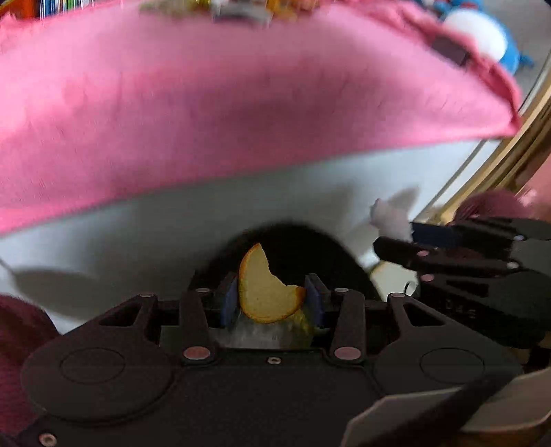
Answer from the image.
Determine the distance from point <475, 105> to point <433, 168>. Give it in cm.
approximately 21.7 centimeters

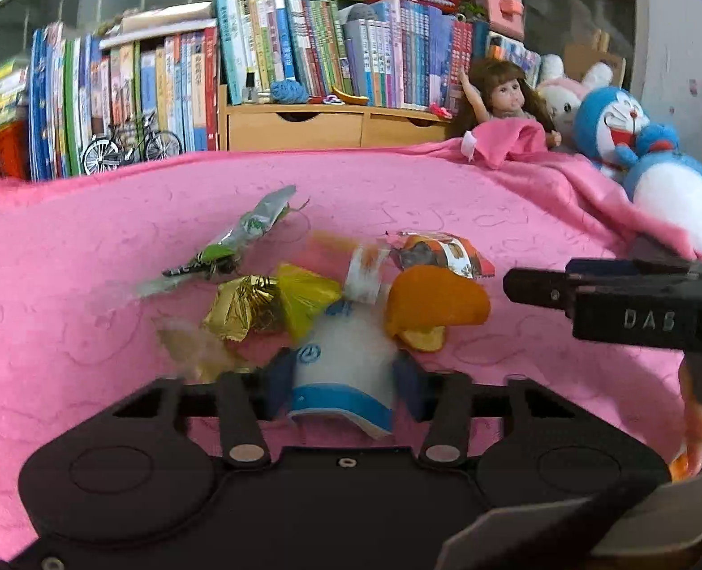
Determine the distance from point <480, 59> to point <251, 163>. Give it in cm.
approximately 47.2 centimeters

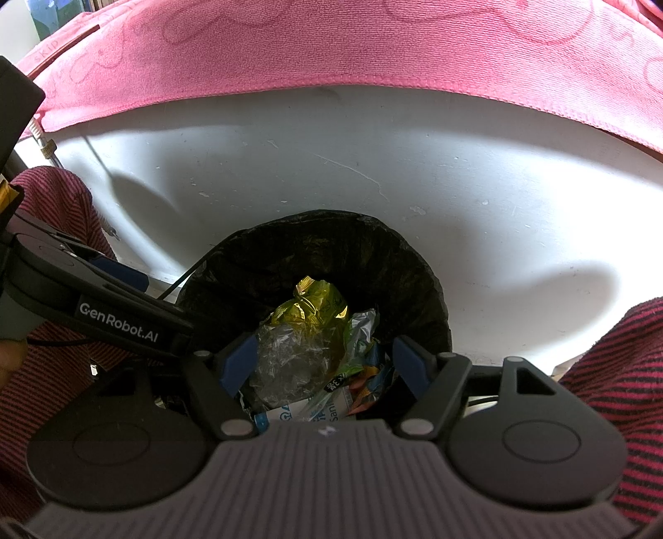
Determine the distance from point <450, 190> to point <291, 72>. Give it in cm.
approximately 16.4 centimeters

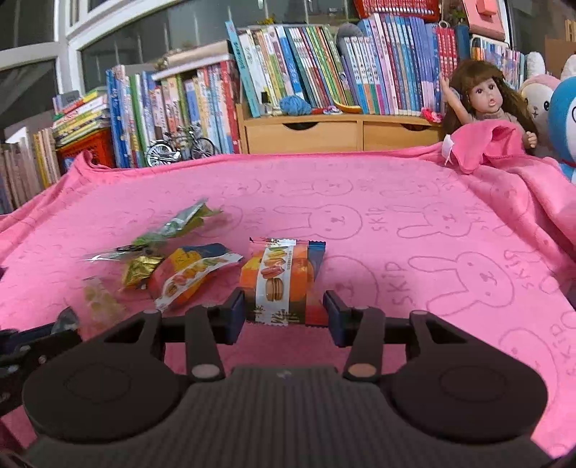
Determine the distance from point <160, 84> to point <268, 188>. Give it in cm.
approximately 43.0 centimeters

